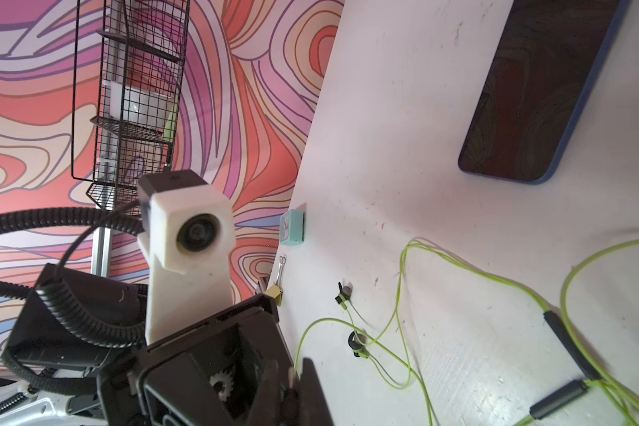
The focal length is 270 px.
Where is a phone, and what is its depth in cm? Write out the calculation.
Location: (565, 17)
Edges: (495, 52), (589, 91)
Span in the image = √((589 - 495)² + (91 - 52)²) = 102 px
Real span ≈ 8.0 cm
Distance from the camera = focal length · real span / span in the image = 270 · 8.0 / 102 = 21.2 cm
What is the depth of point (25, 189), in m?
0.514
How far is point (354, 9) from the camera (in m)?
0.483
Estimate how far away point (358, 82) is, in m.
0.438
